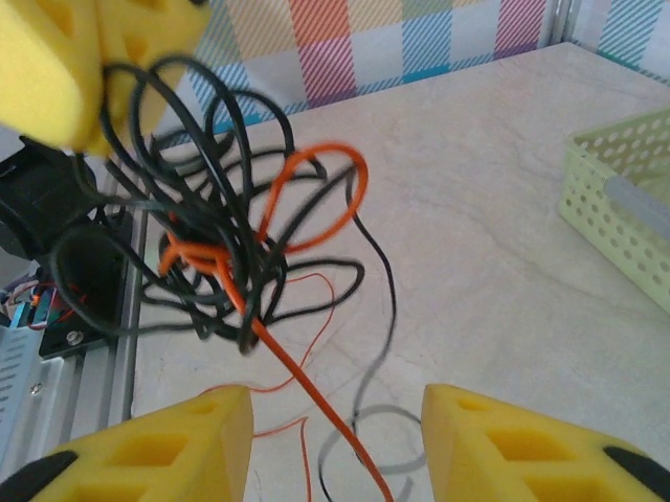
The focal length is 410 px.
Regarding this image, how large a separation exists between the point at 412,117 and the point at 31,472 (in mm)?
590

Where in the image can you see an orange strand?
(304,382)

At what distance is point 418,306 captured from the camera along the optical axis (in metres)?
0.356

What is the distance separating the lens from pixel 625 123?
0.362 metres

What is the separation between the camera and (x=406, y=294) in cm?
36.7

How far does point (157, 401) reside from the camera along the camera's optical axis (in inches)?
12.92

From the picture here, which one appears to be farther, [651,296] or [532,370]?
[651,296]

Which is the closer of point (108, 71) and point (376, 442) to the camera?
point (108, 71)

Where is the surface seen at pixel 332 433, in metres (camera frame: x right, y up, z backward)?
(0.002, -0.128, -0.291)

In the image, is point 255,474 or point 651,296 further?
point 651,296

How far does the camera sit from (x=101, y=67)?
0.066 metres

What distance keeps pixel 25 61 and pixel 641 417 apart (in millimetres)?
353

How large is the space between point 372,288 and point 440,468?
0.298m

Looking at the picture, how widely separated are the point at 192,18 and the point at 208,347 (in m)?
0.313

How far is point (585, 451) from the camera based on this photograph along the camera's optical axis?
62 mm

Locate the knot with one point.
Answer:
(220, 251)

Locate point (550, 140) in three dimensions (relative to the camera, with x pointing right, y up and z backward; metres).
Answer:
(0.267, 0.136, -0.496)

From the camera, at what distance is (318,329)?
0.354m

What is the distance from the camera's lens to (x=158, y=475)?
2.31 inches
